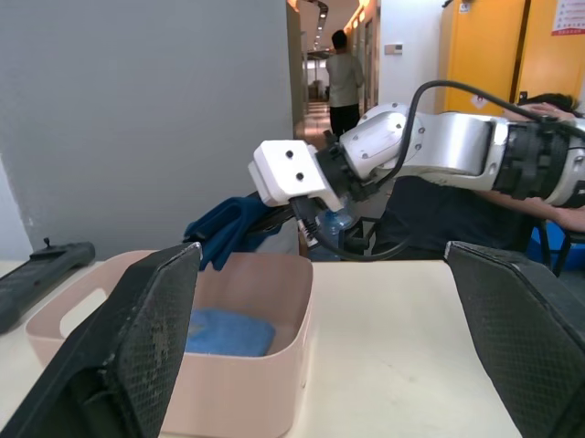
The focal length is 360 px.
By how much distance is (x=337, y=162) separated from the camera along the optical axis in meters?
0.302

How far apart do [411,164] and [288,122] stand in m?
0.375

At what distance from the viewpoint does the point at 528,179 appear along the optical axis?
26.7cm

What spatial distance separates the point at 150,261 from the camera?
0.083m

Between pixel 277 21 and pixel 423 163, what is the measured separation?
421 millimetres

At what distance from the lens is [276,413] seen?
27.9 centimetres

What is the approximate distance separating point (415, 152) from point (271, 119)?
1.261 feet

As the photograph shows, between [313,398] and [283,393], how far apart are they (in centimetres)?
6.8

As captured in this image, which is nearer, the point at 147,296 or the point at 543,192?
the point at 147,296

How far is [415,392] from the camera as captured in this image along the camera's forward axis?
325 millimetres

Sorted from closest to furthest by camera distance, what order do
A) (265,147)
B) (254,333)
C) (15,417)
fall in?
1. (15,417)
2. (265,147)
3. (254,333)

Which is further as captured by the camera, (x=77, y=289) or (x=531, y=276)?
(x=77, y=289)

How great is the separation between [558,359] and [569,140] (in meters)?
0.264

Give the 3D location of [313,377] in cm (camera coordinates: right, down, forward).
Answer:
(2.4, 15.7, 35.4)

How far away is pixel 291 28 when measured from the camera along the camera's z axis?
0.604 meters

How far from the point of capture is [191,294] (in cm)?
9.2

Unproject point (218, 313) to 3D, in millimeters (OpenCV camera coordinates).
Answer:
(-76, 104, 392)

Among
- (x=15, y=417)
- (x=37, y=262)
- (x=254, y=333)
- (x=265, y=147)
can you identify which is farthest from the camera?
(x=37, y=262)

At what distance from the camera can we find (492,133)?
0.896 feet

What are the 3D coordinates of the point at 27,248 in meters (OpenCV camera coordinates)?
(-0.532, 0.066, 0.743)

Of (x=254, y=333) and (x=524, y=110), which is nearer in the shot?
(x=524, y=110)

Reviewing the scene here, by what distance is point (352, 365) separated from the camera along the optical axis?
0.363m

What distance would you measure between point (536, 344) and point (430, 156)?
23.5 cm
